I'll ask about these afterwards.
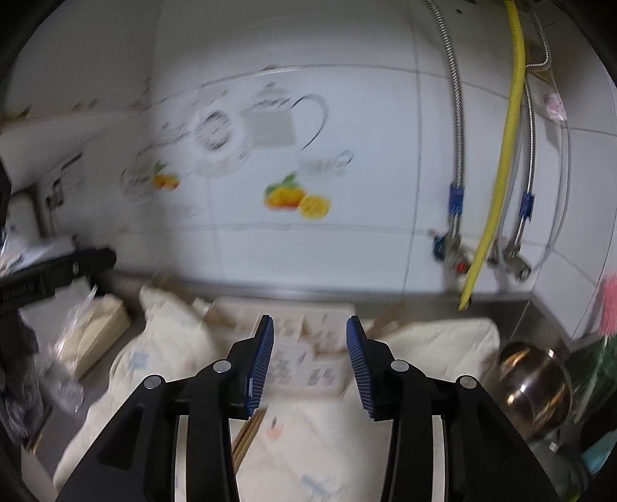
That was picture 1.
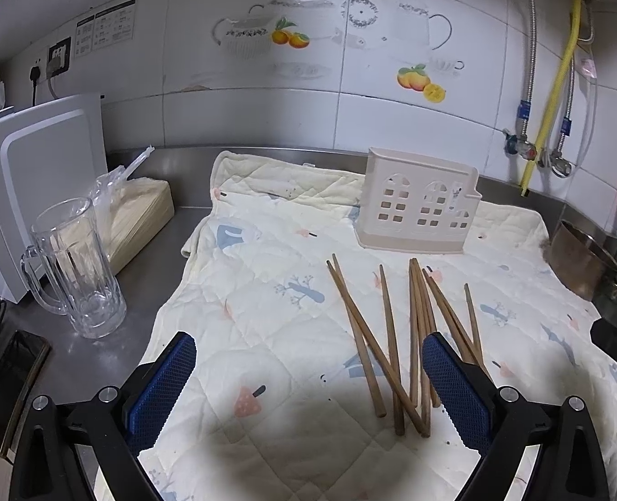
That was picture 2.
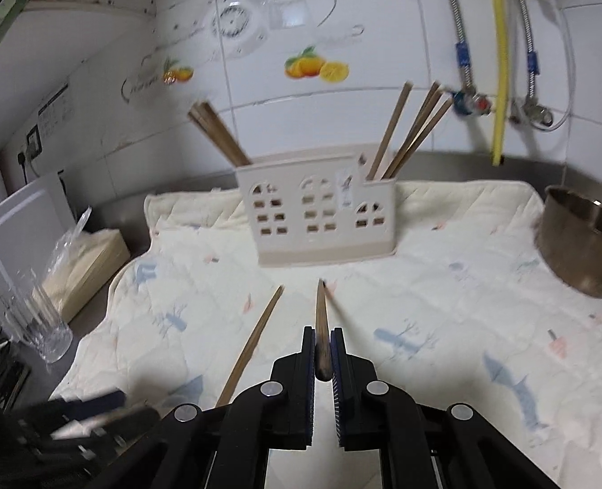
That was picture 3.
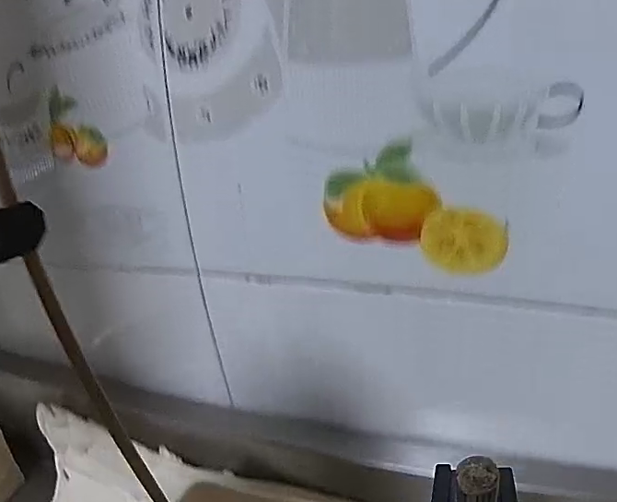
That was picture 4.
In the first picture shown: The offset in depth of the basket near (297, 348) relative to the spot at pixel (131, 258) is -18.9 cm.
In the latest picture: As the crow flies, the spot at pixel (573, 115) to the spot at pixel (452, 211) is 7.8 cm.
